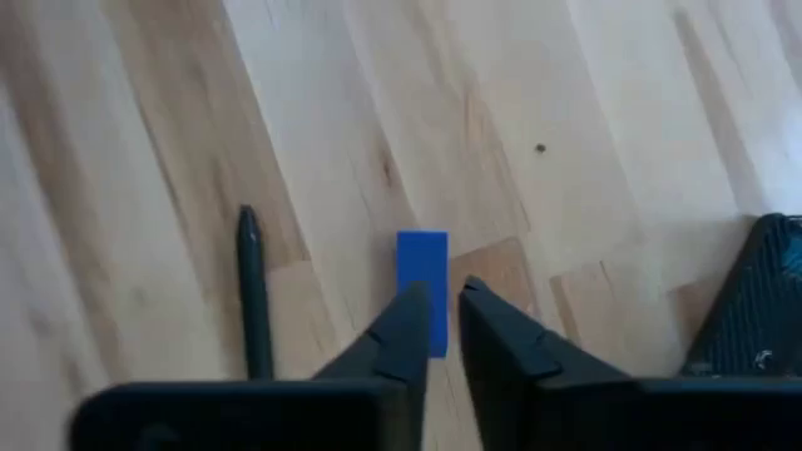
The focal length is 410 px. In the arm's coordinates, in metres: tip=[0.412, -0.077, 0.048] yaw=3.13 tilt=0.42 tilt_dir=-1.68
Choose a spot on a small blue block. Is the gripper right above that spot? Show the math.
Small blue block: at (424, 258)
Going straight down, the gripper lands at: (428, 281)
Gap right in the image ≈ -0.004 m
Gap up in the image ≈ 0.010 m
Image right, in the arm's axes = (cos(yaw), sin(yaw)) = (cos(3.13), sin(3.13)) = (-1.000, 0.012)
Image up, in the arm's axes = (-sin(yaw), cos(yaw)) = (-0.012, -1.000)
Move = gap right × image right + gap up × image up = -0.004 × (-1.000, 0.012) + 0.010 × (-0.012, -1.000) = (0.004, -0.010) m
Goal = tip + move = (0.412, -0.077) + (0.004, -0.010) = (0.416, -0.087) m
Distance to move = √(0.004² + (-0.010)²) = 0.011 m
Lined up (within 0.02 m)? 0.011 < 0.02, so yes
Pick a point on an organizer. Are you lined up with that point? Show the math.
Organizer: at (758, 301)
Going straight down, the gripper lands at: (428, 281)
Gap right in the image ≈ 0.135 m
Gap up in the image ≈ -0.007 m
Image right, in the arm's axes = (cos(yaw), sin(yaw)) = (cos(3.13), sin(3.13)) = (-1.000, 0.012)
Image up, in the arm's axes = (-sin(yaw), cos(yaw)) = (-0.012, -1.000)
Move = gap right × image right + gap up × image up = 0.135 × (-1.000, 0.012) + (-0.007) × (-0.012, -1.000) = (-0.135, 0.009) m
Goal = tip + move = (0.412, -0.077) + (-0.135, 0.009) = (0.277, -0.068) m
Distance to move = √((-0.135)² + 0.009²) = 0.135 m
Lined up (within 0.02 m)? 0.135 ≥ 0.02, so no
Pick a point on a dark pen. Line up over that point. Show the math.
Dark pen: at (255, 301)
Going straight down, the gripper lands at: (428, 281)
Gap right in the image ≈ -0.068 m
Gap up in the image ≈ -0.008 m
Image right, in the arm's axes = (cos(yaw), sin(yaw)) = (cos(3.13), sin(3.13)) = (-1.000, 0.012)
Image up, in the arm's axes = (-sin(yaw), cos(yaw)) = (-0.012, -1.000)
Move = gap right × image right + gap up × image up = -0.068 × (-1.000, 0.012) + (-0.008) × (-0.012, -1.000) = (0.068, 0.007) m
Goal = tip + move = (0.412, -0.077) + (0.068, 0.007) = (0.480, -0.070) m
Distance to move = √(0.068² + 0.007²) = 0.068 m
Lined up before moving (within 0.02 m)? 0.068 ≥ 0.02, so no
